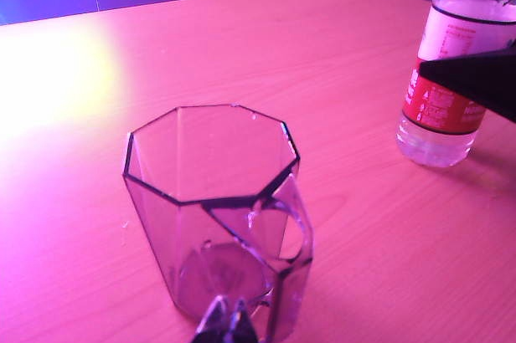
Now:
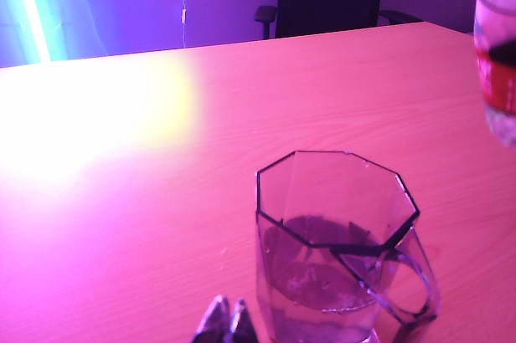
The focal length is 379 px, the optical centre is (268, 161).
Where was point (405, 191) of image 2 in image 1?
[288, 139]
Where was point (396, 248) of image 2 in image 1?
[273, 196]
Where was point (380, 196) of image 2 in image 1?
[269, 147]
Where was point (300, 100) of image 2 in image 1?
[213, 61]
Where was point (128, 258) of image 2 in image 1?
[14, 244]
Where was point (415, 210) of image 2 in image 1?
[296, 156]
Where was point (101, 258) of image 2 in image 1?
out of view
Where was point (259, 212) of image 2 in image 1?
[126, 175]
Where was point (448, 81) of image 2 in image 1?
[361, 35]
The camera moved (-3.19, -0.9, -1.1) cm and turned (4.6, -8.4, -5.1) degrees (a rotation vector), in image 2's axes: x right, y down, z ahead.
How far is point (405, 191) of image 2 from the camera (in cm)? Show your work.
Match in image 1: (288, 139)
Lens distortion: small
Corrected for the turn = (288, 139) rotated by (-4.6, 8.4, 5.1) degrees = (345, 174)
Parallax in x = 345 - 405 = -60 px
Pixels from centre = 345 - 268 = 77 px
Depth = (focal length * move right - pixels from centre * move ahead) / parallax = (379 * (-3.19) - 77 * (-1.1)) / (-60) = (-1209.01 - (-84.7)) / (-60) = -1124.31 / (-60) = 18.7 cm
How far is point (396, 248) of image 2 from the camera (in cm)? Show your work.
Match in image 1: (273, 196)
Lens distortion: small
Corrected for the turn = (273, 196) rotated by (-4.6, 8.4, 5.1) degrees = (325, 230)
Parallax in x = 325 - 396 = -71 px
Pixels from centre = 325 - 268 = 57 px
Depth = (focal length * move right - pixels from centre * move ahead) / parallax = (379 * (-3.19) - 57 * (-1.1)) / (-71) = (-1209.01 - (-62.7)) / (-71) = -1146.31 / (-71) = 16.1 cm
